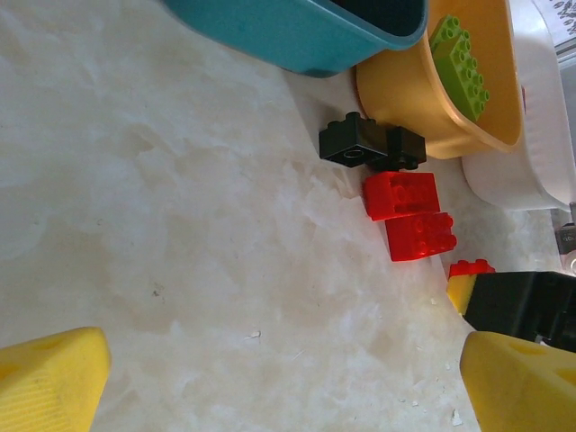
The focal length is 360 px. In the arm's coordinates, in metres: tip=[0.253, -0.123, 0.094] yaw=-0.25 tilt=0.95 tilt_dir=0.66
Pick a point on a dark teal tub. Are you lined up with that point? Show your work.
Dark teal tub: at (315, 38)
Spot straight below the gripper: (163, 330)
Error right in the image ≈ 0.045 m
Error up in the image ≈ 0.143 m
Image right, in the arm's axes = (cos(yaw), sin(yaw)) = (cos(-0.25), sin(-0.25)) = (0.969, -0.247)
Image up, in the arm's axes = (-sin(yaw), cos(yaw)) = (0.247, 0.969)
Move = error right · image right + error up · image up = 0.045 · (0.969, -0.247) + 0.143 · (0.247, 0.969) = (0.079, 0.127) m
Goal = tip + move = (0.253, -0.123) + (0.079, 0.127) = (0.332, 0.004) m
Length of the move = √(0.079² + 0.127²) = 0.150 m
Lined up (within 0.02 m)? 0.150 ≥ 0.02, so no
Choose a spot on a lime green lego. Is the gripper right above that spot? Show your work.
Lime green lego: at (456, 67)
Spot straight below the gripper: (163, 330)
Error right in the image ≈ 0.193 m
Error up in the image ≈ 0.193 m
Image right, in the arm's axes = (cos(yaw), sin(yaw)) = (cos(-0.25), sin(-0.25)) = (0.969, -0.247)
Image up, in the arm's axes = (-sin(yaw), cos(yaw)) = (0.247, 0.969)
Move = error right · image right + error up · image up = 0.193 · (0.969, -0.247) + 0.193 · (0.247, 0.969) = (0.235, 0.139) m
Goal = tip + move = (0.253, -0.123) + (0.235, 0.139) = (0.488, 0.016) m
Length of the move = √(0.235² + 0.139²) = 0.273 m
Lined up (within 0.02 m)? 0.273 ≥ 0.02, so no
